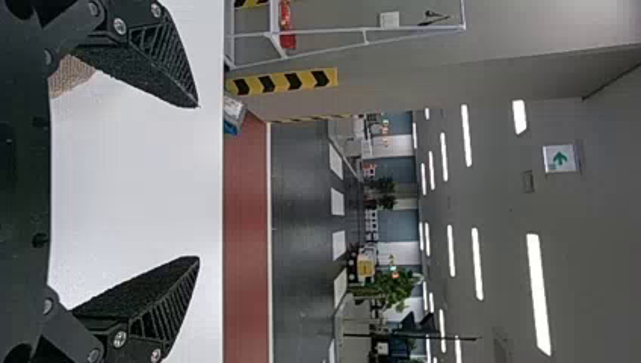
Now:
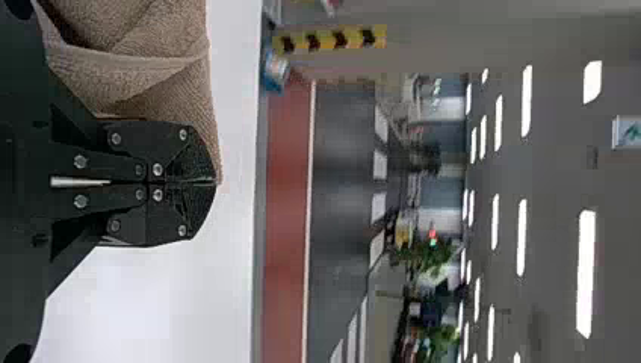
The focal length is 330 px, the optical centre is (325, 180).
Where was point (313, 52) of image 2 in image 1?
[268, 93]
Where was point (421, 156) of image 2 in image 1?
[375, 191]
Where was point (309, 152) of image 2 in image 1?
[267, 192]
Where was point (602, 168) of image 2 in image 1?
[539, 192]
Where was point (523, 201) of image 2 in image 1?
[474, 230]
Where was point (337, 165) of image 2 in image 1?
[296, 204]
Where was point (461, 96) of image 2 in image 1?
[409, 133]
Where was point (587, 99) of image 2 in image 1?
[519, 130]
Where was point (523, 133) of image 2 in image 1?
[468, 164]
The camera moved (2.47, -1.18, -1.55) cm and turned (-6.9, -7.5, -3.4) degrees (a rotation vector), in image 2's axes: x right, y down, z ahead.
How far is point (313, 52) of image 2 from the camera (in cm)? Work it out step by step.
Same point in image 1: (268, 93)
Lens distortion: small
Without the rotation = (268, 93) rotated by (6.9, 7.5, 3.4) degrees = (317, 48)
Shift in x = 317 - 313 = 4 px, too small to triangulate
Depth by eye: about 236.6 cm
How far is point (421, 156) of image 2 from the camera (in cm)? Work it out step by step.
Same point in image 1: (375, 191)
Lens distortion: small
Without the rotation = (375, 191) rotated by (6.9, 7.5, 3.4) degrees = (421, 155)
Shift in y = 155 - 156 = -1 px, too small to triangulate
Depth by eye: about 1429.2 cm
